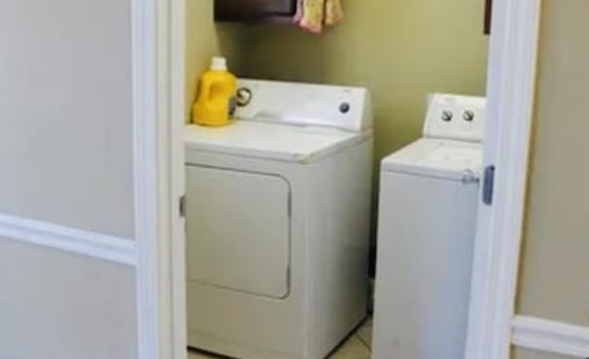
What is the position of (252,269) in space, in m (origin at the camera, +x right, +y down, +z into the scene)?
(-0.16, 0.34, 2.74)

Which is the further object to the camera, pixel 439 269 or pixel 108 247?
pixel 439 269

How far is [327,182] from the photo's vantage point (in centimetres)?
269

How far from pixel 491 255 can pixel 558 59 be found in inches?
15.9

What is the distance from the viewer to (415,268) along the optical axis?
2542 millimetres

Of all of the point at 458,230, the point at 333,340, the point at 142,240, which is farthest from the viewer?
the point at 333,340

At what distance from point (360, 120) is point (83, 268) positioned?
1.43 metres

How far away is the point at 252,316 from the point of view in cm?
280

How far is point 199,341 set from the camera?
116 inches

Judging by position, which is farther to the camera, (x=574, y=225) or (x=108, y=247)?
(x=108, y=247)

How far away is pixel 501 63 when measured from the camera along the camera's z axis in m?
1.33

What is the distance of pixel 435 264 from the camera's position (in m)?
2.50

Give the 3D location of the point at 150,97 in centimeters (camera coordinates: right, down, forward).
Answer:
(-33, -19, 164)

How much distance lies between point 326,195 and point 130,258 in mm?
1063

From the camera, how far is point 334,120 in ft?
9.78

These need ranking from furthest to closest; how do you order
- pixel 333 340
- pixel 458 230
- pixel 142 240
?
pixel 333 340, pixel 458 230, pixel 142 240

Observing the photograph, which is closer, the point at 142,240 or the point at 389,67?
the point at 142,240

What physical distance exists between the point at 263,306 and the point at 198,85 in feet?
3.29

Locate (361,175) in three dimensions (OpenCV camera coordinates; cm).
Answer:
(29, -2, 300)

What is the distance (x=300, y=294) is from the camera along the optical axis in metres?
2.67

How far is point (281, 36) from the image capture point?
3418mm

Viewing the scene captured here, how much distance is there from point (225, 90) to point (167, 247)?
1446 millimetres

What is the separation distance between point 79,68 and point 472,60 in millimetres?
1884
